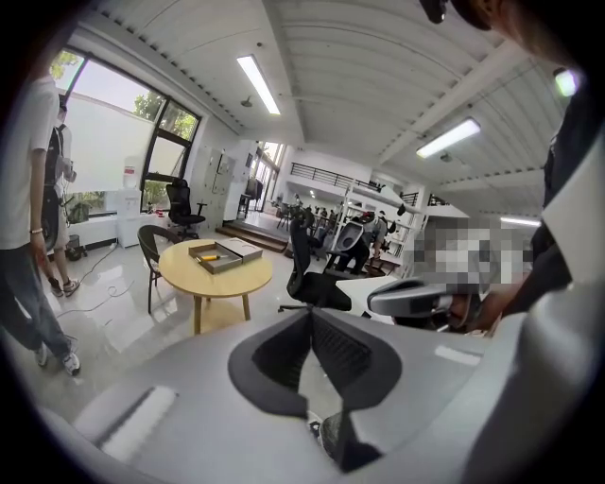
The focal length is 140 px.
1. Find the depth of the surface at 340,272. (in feet) Answer in JSON.
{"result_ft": 3.3}
2. Depth to the surface at 226,270, please. (in feet) Answer in JSON.
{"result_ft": 2.0}
3. Out of the surface at 345,165 and the surface at 317,115, which is closer in? Answer in JSON.
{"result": "surface at 317,115"}
4. Quick one: the surface at 343,146 or the surface at 299,126, which is farther out from the camera? Answer in JSON.
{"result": "surface at 343,146"}
5. camera to the surface at 182,191 distance pls
(in feet) Answer in JSON.
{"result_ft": 7.1}
